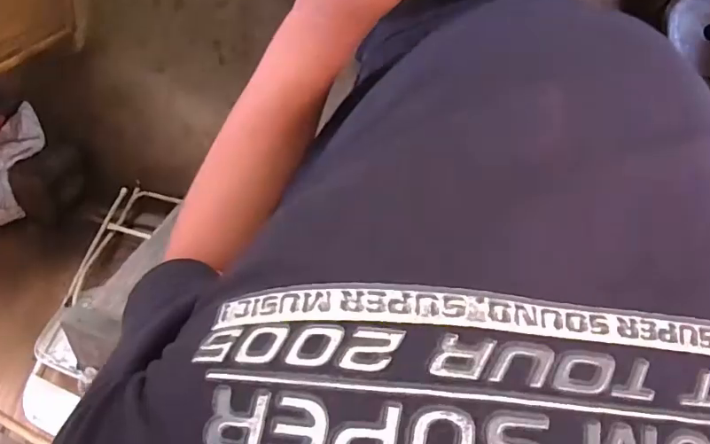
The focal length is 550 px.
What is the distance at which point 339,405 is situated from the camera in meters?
0.18

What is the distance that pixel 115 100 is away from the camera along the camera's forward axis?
197.7 centimetres

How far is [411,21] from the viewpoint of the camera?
523mm

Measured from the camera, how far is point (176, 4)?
1648 mm

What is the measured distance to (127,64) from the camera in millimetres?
1856

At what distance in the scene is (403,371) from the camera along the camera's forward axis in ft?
0.59
